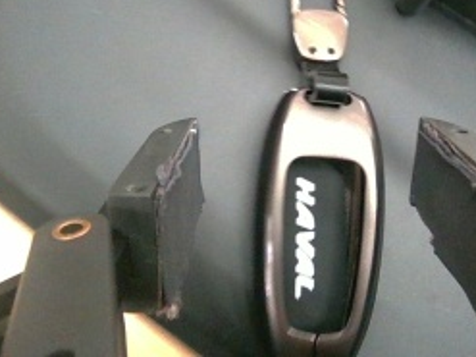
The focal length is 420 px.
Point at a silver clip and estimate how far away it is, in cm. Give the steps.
Pixel: (318, 24)
Opposite edges: (291, 14), (343, 10)
Size in pixels = √((343 − 291)² + (14 − 10)²) = 52 px
Actual size ≈ 2.1 cm
Distance from the camera = focal length × actual size / size in pixels = 420 × 2.1 / 52 = 17.0 cm
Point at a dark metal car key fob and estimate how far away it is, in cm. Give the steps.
Pixel: (324, 157)
Opposite edges: (266, 159), (380, 159)
Size in pixels = 380 − 266 = 114 px
Actual size ≈ 3.6 cm
Distance from the camera = focal length × actual size / size in pixels = 420 × 3.6 / 114 = 13.3 cm
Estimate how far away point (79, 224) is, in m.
0.071
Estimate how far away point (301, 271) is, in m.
0.120
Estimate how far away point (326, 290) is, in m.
0.119
